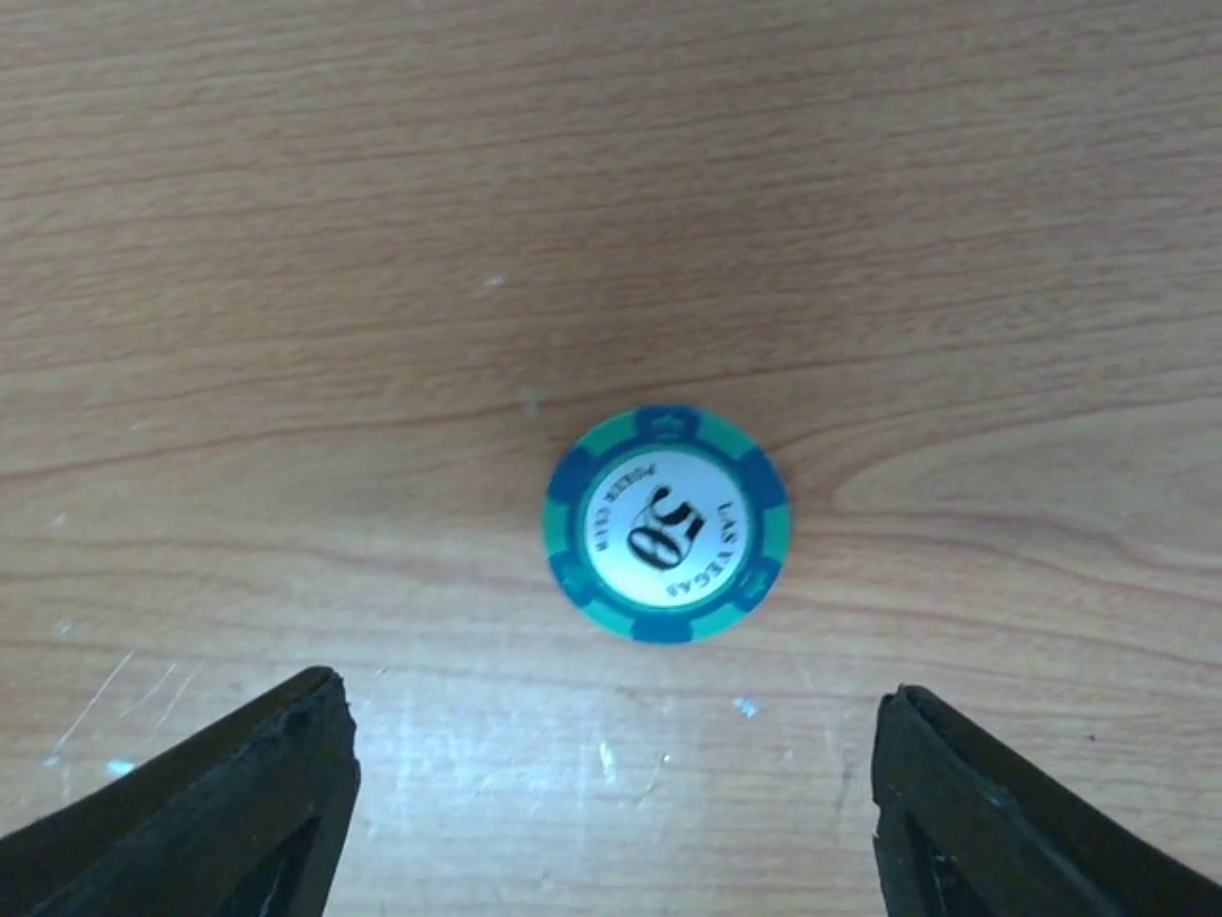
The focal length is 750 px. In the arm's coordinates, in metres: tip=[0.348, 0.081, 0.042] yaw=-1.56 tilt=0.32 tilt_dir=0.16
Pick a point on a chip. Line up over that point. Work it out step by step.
Chip: at (669, 505)
Going straight down, the gripper lands at: (630, 622)
Offset right in the picture: about 0.006 m
Offset up in the picture: about 0.020 m
Picture right, in the arm's axes = (cos(yaw), sin(yaw)) = (cos(-1.56), sin(-1.56)) = (0.011, -1.000)
Picture up, in the arm's axes = (-sin(yaw), cos(yaw)) = (1.000, 0.011)
Move = offset right * picture right + offset up * picture up = 0.006 * (0.011, -1.000) + 0.020 * (1.000, 0.011) = (0.020, -0.006) m
Goal = tip + move = (0.348, 0.081) + (0.020, -0.006) = (0.368, 0.075) m
Length of the move = sqrt(0.020^2 + (-0.006)^2) = 0.021 m
Already lined up (within 0.02 m)? 0.021 >= 0.02, so no
